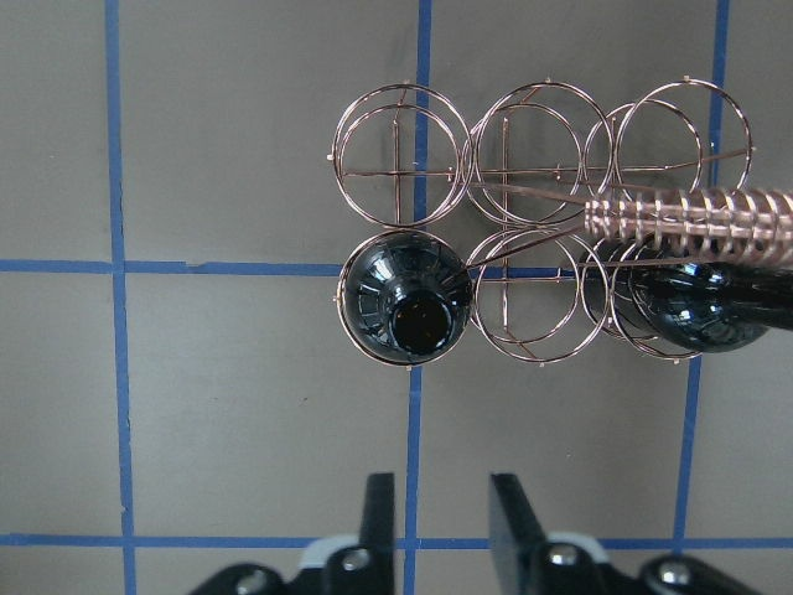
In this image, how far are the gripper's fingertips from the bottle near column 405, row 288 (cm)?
9.3

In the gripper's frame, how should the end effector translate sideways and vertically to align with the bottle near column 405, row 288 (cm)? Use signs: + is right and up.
(-1.0, 5.6)

